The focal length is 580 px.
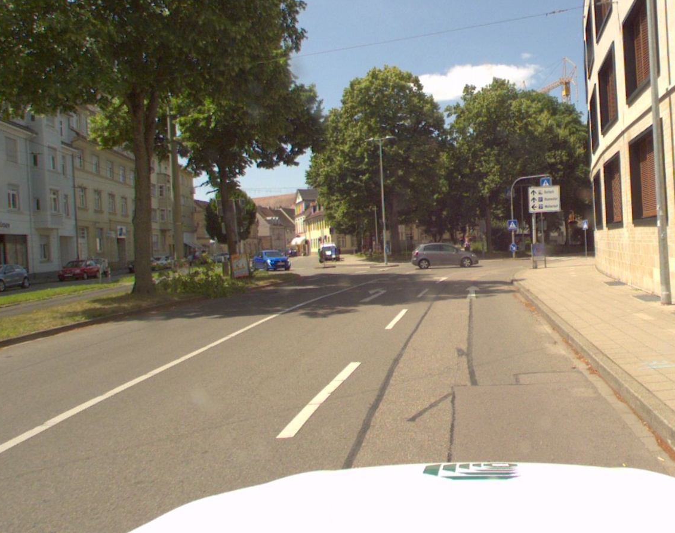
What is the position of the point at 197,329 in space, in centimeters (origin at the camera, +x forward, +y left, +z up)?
(1158, 239, -114)

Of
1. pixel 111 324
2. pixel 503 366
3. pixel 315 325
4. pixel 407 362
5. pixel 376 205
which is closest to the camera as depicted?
pixel 503 366

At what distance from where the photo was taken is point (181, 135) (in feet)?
82.9

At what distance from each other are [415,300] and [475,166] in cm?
4035

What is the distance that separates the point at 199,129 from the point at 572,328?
1960cm

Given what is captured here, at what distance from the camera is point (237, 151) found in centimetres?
2438

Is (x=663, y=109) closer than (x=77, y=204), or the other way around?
(x=663, y=109)

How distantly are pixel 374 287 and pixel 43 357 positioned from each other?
12692 millimetres

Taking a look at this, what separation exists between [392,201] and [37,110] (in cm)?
3382

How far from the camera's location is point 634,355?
6.04 metres

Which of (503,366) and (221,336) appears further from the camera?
(221,336)

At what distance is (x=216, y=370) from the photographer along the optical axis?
289 inches

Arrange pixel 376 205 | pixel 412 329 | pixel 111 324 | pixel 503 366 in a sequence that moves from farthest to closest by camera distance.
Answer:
pixel 376 205 > pixel 111 324 > pixel 412 329 > pixel 503 366

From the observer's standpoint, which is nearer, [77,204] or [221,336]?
[221,336]

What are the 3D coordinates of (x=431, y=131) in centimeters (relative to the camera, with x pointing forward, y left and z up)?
(4946, -853, 1161)

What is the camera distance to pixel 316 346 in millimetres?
8622

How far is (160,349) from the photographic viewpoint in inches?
365

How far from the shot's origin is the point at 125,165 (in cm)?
6876

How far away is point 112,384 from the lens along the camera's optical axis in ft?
23.1

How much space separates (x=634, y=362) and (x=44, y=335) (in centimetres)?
987

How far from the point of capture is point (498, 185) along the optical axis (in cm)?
5131

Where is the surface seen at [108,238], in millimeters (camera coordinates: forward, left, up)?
(63114, 21322, 2887)

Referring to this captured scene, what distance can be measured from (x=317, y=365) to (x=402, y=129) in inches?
1719
